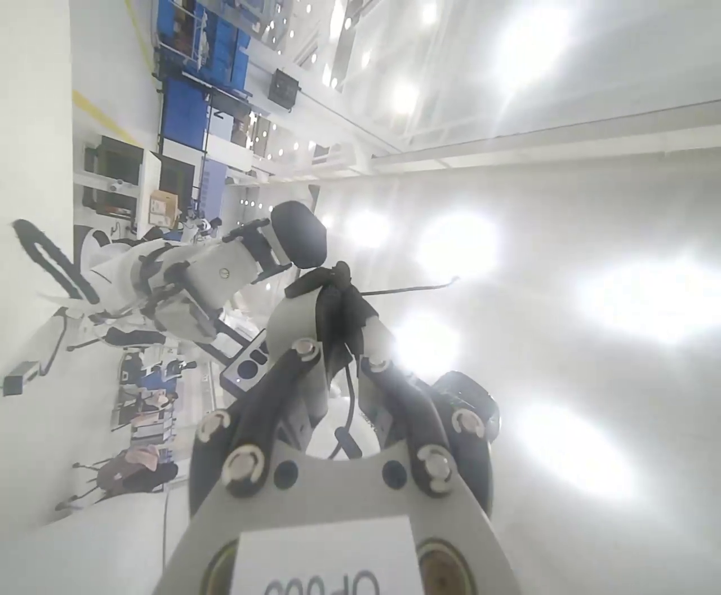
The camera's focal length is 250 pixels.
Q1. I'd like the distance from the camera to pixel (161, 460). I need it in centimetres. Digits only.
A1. 313

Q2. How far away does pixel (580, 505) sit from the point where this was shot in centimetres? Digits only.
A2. 246

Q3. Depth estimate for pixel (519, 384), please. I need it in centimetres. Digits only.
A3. 295

